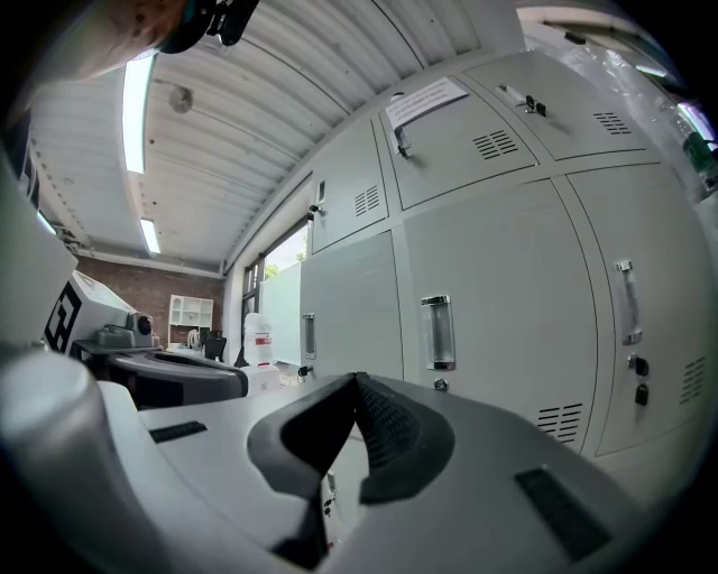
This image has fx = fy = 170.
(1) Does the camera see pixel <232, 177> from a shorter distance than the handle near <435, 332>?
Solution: no
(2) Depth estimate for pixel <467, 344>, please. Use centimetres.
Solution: 20.7 cm
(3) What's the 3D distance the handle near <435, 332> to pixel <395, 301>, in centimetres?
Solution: 8.6 cm
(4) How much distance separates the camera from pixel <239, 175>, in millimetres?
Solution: 1528 mm
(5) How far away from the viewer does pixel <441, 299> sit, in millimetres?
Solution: 240 mm
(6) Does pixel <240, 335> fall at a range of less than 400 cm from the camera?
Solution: yes
